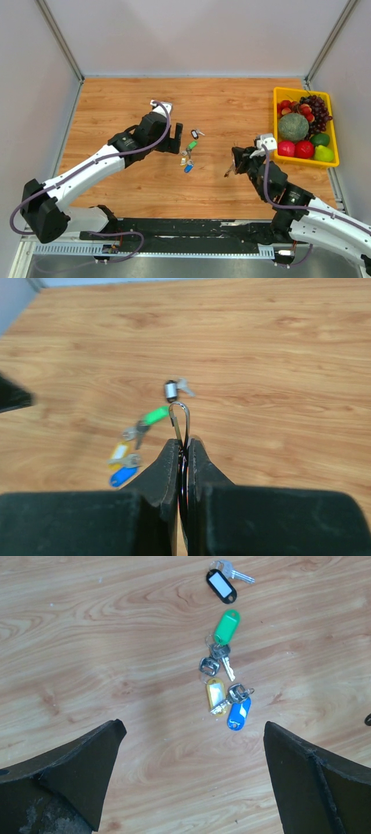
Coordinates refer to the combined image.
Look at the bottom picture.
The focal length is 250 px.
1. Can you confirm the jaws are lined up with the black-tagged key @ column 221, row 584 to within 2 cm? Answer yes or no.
no
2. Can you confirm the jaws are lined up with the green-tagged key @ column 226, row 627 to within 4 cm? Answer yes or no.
no
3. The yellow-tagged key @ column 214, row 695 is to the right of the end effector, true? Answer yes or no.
yes
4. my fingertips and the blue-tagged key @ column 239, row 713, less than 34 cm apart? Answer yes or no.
yes
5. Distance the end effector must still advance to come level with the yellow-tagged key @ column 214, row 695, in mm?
120 mm
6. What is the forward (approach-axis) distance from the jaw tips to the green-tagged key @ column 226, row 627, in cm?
18.6 cm
